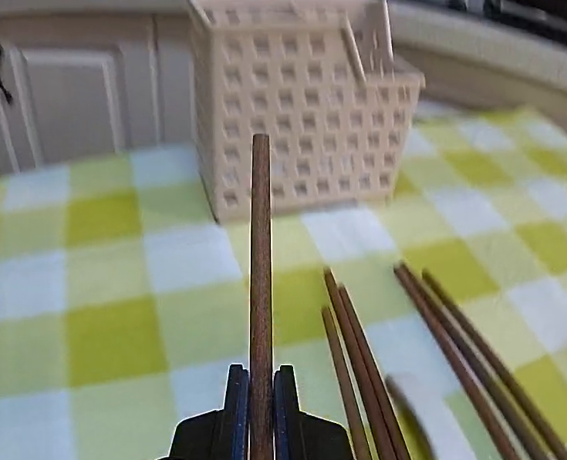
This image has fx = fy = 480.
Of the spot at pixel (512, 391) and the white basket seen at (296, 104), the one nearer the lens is the spot at pixel (512, 391).
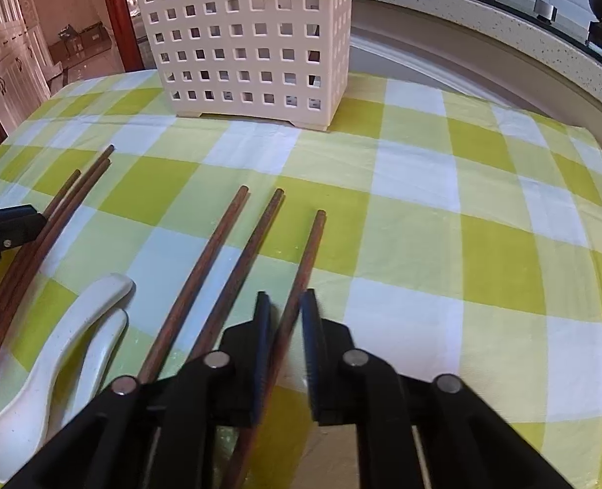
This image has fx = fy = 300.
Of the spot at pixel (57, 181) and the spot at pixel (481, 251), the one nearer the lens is the spot at pixel (481, 251).
